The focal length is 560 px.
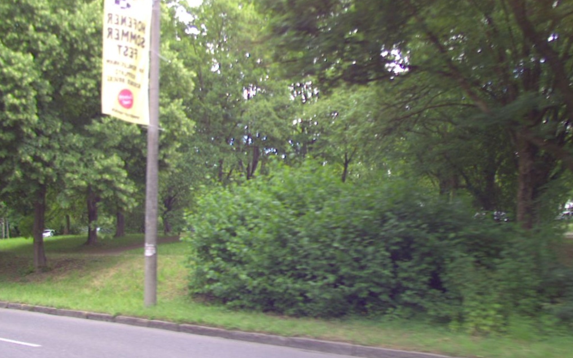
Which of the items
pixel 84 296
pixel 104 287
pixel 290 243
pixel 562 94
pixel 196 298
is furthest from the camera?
pixel 104 287

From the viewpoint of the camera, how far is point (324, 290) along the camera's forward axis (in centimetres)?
1123

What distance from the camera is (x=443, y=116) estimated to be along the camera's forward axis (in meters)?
27.2

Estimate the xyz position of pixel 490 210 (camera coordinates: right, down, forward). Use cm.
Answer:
(386, 61, 1104)

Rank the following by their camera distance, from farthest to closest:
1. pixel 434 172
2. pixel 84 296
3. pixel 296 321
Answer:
pixel 434 172
pixel 84 296
pixel 296 321

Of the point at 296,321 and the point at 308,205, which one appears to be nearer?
the point at 296,321

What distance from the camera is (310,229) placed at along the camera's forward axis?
11.8 meters

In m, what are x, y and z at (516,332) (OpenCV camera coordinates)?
(3.52, 2.31, 8.77)

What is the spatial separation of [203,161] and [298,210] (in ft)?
64.4

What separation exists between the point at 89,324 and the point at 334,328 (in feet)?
17.2

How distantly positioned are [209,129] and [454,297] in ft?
80.7

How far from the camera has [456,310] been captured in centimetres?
954

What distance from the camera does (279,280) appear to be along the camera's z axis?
12.0 metres

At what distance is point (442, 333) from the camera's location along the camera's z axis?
9.11 metres

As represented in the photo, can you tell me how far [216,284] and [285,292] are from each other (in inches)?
59.5

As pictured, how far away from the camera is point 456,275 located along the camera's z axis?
1078cm

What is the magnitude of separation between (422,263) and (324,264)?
6.06 feet

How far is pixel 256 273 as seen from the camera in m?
11.6

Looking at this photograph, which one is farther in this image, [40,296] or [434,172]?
[434,172]

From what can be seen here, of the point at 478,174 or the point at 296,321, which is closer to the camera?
the point at 296,321

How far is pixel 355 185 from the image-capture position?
13.5 m

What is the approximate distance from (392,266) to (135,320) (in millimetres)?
5323

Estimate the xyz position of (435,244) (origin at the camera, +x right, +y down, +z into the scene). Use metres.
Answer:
(2.69, 1.18, 10.43)
